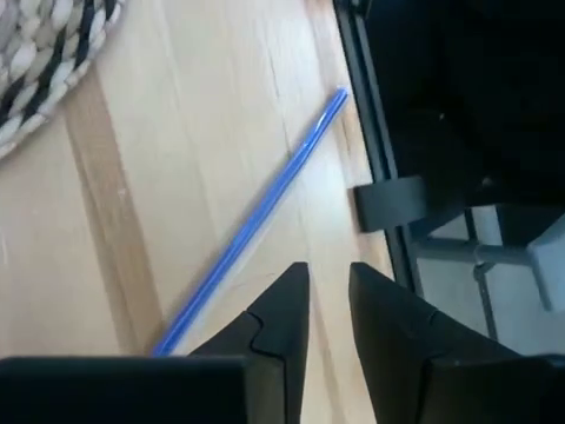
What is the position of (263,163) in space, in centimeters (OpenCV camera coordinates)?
(-0.9, -2.3, 17.8)

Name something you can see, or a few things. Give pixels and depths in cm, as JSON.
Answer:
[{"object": "blue straw", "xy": [259, 224], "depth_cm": 17.1}, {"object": "clamp", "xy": [390, 203], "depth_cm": 21.0}]

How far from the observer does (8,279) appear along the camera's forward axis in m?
0.12

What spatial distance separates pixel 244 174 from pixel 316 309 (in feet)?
0.24

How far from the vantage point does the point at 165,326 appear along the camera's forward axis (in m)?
0.14

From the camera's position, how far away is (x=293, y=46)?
196 millimetres

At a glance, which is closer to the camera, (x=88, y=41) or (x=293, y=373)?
(x=293, y=373)

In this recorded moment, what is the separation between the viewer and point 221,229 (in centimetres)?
16.2

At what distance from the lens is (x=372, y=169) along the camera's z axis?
21.6cm

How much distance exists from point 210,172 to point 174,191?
1.8 cm

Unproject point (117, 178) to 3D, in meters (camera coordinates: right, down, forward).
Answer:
(-0.060, -0.012, 0.141)

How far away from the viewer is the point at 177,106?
0.16 m

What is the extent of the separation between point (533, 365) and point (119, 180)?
138mm

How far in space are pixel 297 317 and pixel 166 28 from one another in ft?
0.46

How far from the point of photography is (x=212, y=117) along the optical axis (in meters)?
0.17

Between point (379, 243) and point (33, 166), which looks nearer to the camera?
point (33, 166)

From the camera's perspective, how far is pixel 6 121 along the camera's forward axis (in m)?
0.12

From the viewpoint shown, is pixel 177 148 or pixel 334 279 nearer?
pixel 177 148
